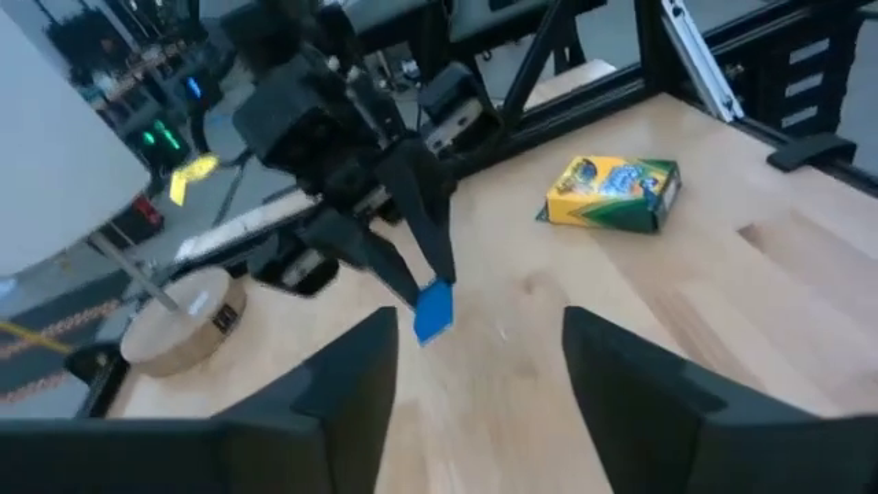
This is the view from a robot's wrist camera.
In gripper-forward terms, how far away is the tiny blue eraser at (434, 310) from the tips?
About 10.0 cm
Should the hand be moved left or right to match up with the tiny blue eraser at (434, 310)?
Left
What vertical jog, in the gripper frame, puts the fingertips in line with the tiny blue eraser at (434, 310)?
4.7 cm down
